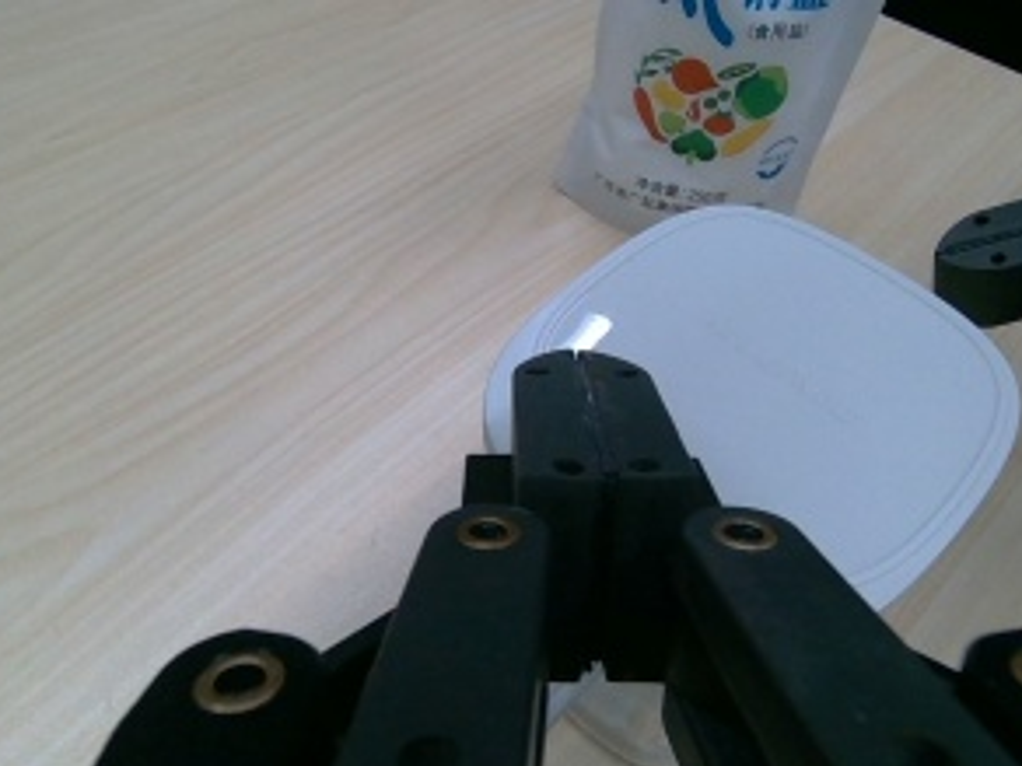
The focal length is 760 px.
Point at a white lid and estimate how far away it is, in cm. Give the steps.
Location: (841, 393)
Edge pixels: (553, 297), (993, 478)
Size in pixels = √((993 − 553)² + (478 − 297)²) = 476 px
True size ≈ 7.2 cm
Distance = focal length × true size ÷ size in pixels = 760 × 7.2 ÷ 476 = 11.5 cm
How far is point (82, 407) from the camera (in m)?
0.253
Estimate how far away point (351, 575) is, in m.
0.225
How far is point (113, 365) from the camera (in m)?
0.264
